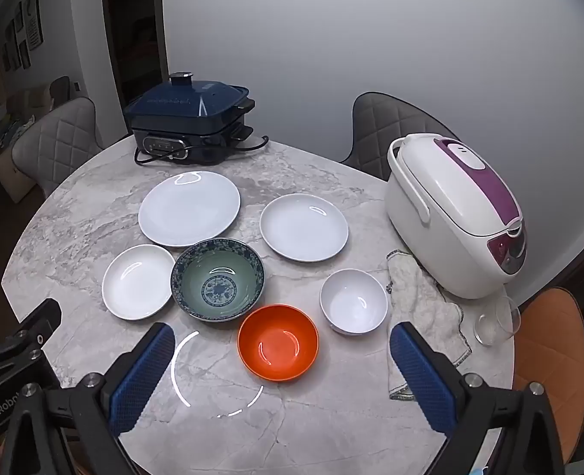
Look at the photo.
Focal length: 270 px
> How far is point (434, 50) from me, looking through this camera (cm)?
~62.9 cm.
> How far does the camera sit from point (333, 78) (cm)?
~86.9 cm.
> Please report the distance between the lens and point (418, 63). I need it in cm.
~68.5 cm.
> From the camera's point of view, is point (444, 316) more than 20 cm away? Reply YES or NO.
YES.
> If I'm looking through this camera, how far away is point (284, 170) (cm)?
~65.8 cm.
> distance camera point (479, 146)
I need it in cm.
~75.7 cm.
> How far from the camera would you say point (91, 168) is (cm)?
~62.4 cm.
